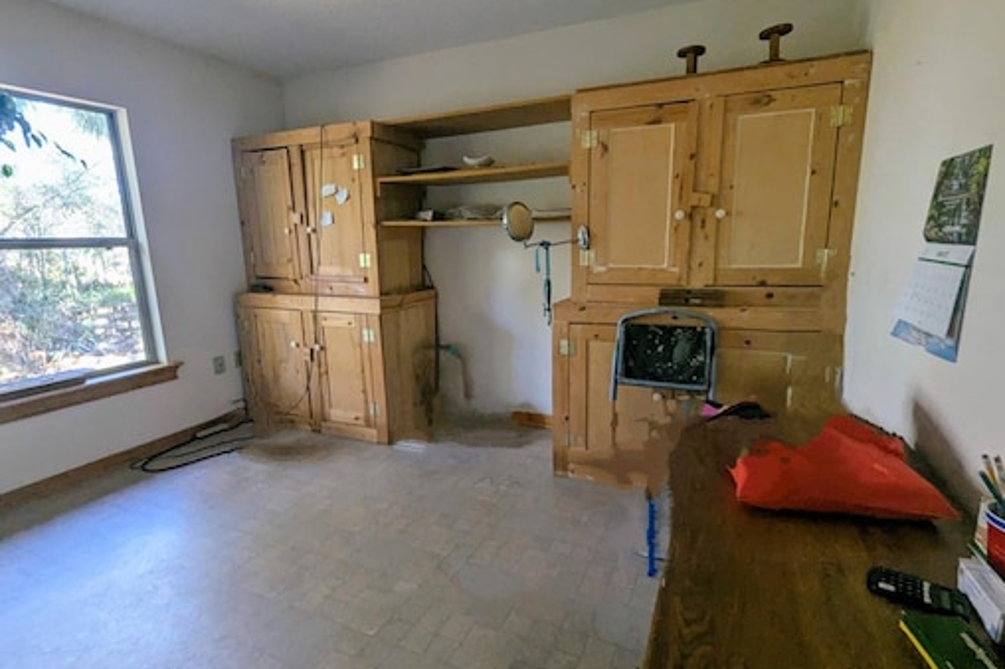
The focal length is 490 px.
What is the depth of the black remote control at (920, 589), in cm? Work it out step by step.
Edges: (865, 577), (975, 613)
Physical span parallel to the image plane ~ 16.7 cm
Span in pixels = sqrt((975 - 865)**2 + (613 - 577)**2) = 116 px
Depth = focal length * physical span / span in pixels = 490 * 16.7 / 116 = 70.5 cm
